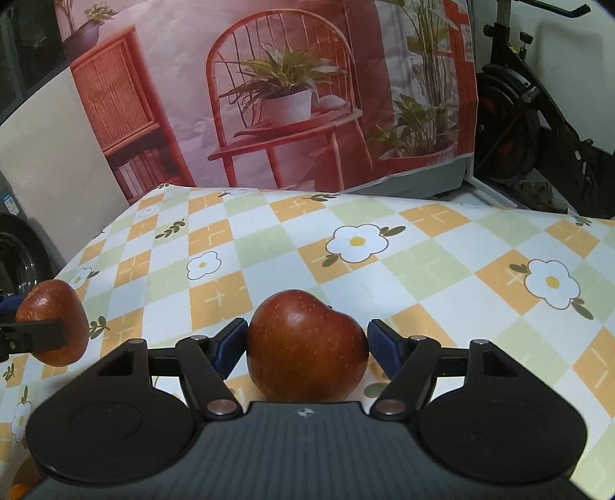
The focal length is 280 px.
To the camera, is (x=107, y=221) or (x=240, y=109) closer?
(x=240, y=109)

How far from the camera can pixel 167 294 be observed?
0.262 metres

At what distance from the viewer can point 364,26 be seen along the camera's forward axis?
0.616 m

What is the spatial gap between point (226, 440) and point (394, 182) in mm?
1000

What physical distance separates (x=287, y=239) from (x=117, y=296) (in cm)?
21.1

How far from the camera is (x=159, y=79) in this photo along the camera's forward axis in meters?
0.557

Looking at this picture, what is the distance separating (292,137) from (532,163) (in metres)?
0.892

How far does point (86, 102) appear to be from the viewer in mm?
507

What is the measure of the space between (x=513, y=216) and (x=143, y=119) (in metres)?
0.792

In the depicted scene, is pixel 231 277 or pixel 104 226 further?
pixel 104 226

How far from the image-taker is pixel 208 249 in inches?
12.08

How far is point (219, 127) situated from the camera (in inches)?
27.23

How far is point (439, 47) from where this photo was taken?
2.265 feet

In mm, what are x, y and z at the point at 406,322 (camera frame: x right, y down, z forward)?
(69, 47, 183)

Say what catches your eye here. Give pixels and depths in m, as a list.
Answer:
- checked tablecloth (423, 269): 0.216 m
- darker apple (306, 344): 0.115 m

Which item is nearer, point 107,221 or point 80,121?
point 80,121

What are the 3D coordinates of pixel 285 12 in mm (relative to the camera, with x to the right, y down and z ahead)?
(-52, -622, 547)

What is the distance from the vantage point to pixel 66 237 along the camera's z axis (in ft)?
3.118
